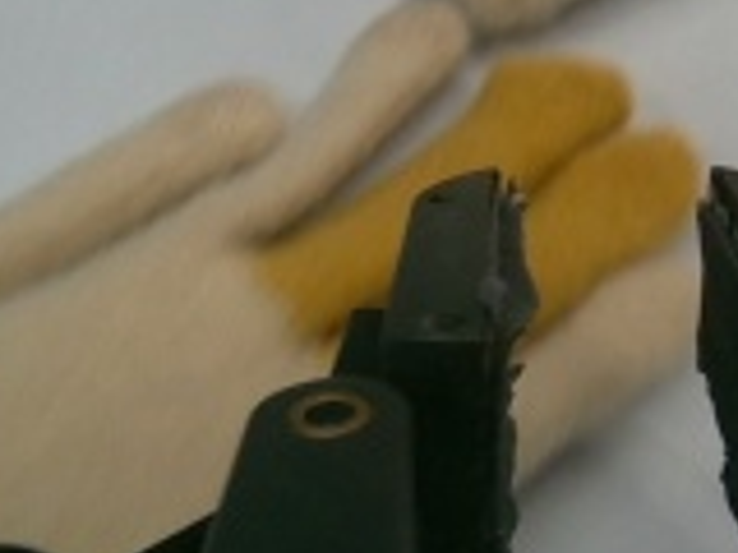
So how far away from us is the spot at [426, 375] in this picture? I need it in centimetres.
7.6 cm.
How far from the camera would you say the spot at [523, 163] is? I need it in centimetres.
15.0 cm.
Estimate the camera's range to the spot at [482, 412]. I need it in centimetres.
7.6 cm.
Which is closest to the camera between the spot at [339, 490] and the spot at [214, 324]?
The spot at [339, 490].
